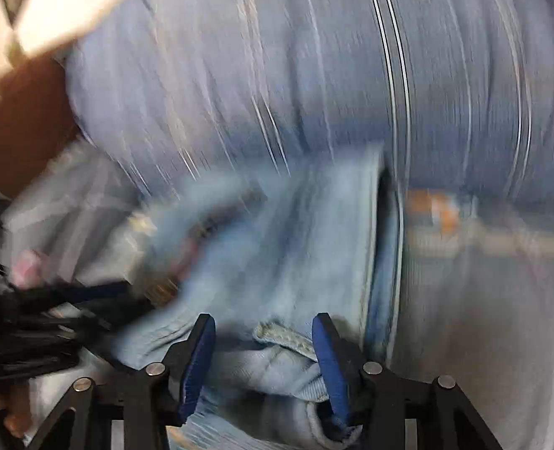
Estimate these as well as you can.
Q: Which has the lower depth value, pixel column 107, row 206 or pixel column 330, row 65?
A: pixel column 330, row 65
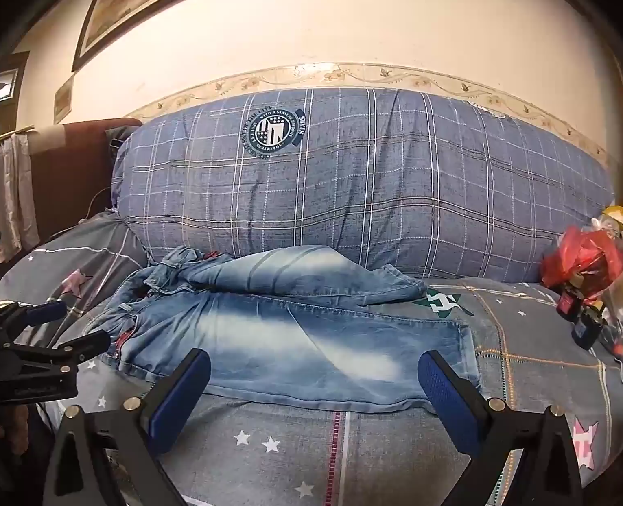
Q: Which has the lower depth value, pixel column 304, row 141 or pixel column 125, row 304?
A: pixel column 125, row 304
